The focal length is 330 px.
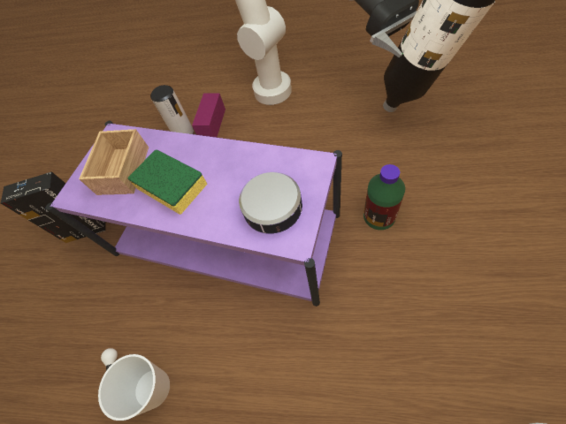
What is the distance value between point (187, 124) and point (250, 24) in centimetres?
27.1

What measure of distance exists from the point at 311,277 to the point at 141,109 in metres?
0.738

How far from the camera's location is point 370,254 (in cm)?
62.6

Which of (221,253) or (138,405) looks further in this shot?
(221,253)

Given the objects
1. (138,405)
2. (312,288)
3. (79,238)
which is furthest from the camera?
(79,238)

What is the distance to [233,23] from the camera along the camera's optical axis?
1.080m

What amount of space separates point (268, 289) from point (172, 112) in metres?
0.459

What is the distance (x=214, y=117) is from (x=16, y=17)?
1.139 m

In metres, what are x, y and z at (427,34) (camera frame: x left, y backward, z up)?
(-0.217, -0.498, 0.267)

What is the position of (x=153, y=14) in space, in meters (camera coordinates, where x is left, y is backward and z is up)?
(0.458, -1.175, 0.699)

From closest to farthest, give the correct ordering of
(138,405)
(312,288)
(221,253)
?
(312,288) < (138,405) < (221,253)

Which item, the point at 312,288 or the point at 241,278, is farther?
the point at 241,278

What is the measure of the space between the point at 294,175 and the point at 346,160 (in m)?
0.279

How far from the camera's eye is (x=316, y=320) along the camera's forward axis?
22.80 inches

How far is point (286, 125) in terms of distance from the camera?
0.821m

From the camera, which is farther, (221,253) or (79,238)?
(79,238)

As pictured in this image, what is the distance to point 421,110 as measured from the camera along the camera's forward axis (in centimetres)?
78.8

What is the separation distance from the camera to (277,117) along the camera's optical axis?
2.757ft

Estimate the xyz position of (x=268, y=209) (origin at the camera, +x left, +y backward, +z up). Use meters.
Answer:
(0.019, -0.435, 0.003)

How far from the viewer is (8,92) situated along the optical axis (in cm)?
105.1

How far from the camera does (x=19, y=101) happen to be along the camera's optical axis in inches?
40.14

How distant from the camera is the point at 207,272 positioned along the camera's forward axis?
63.5cm

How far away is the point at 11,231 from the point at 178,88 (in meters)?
0.546
